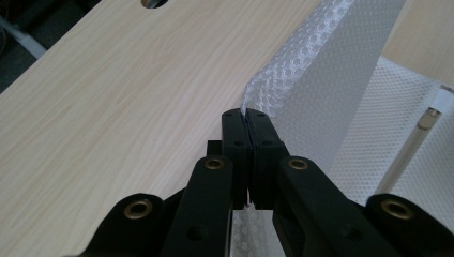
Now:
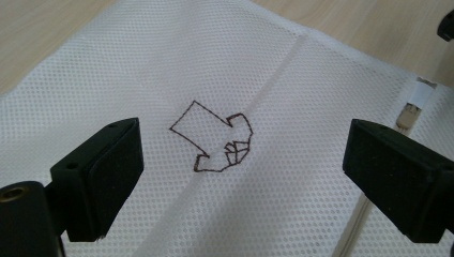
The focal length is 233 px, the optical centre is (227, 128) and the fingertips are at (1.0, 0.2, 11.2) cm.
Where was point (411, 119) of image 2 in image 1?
[431, 121]
